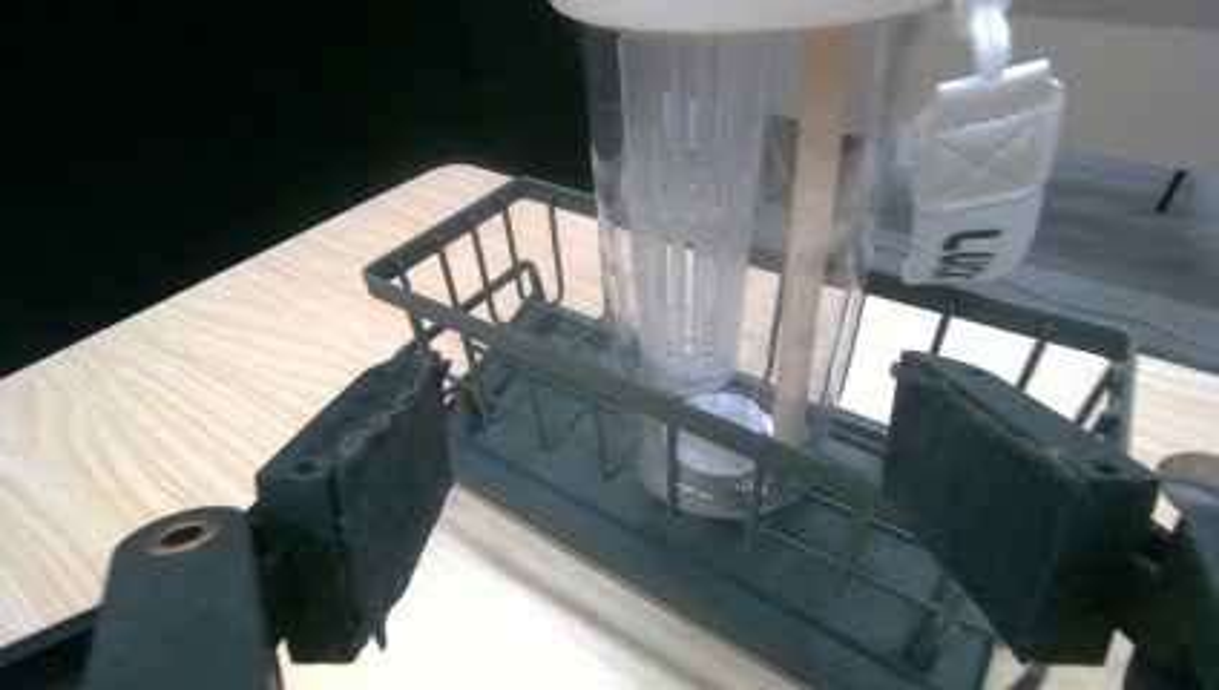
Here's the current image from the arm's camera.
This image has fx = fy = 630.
(1) What does the white strap tag seen at (976, 173) measure across in cm?
Solution: 2.8cm
(2) Please give distance of the white strap tag seen at (976, 173) from the basket seen at (576, 432).
A) 9.0cm
B) 33.9cm
C) 17.5cm
D) 65.8cm
Solution: C
(3) Work out how far the bottle seen at (734, 271) is from the camera's viewpoint.
A) 14.4cm
B) 9.9cm
Solution: A
(4) At what distance from the camera does the white strap tag seen at (976, 173) appear?
A) 24.2cm
B) 13.3cm
C) 79.5cm
D) 43.8cm
Solution: B
